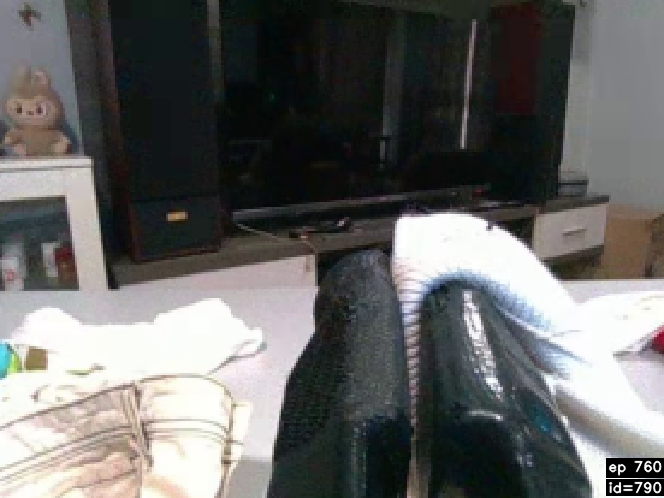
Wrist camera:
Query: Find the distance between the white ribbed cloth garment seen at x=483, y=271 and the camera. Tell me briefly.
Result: It's about 7.9 centimeters away.
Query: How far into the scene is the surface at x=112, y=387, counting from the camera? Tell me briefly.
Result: Close to 33.4 centimeters.
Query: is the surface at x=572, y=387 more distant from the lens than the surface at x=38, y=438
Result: no
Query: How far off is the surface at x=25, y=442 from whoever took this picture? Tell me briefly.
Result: Roughly 35.1 centimeters.
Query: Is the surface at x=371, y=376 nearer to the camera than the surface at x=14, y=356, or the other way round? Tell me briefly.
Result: Going with the surface at x=371, y=376.
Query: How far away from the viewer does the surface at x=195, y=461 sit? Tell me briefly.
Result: About 30.2 centimeters from the camera.
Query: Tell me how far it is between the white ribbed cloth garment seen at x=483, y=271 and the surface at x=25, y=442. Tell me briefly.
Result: That's roughly 37.6 centimeters.
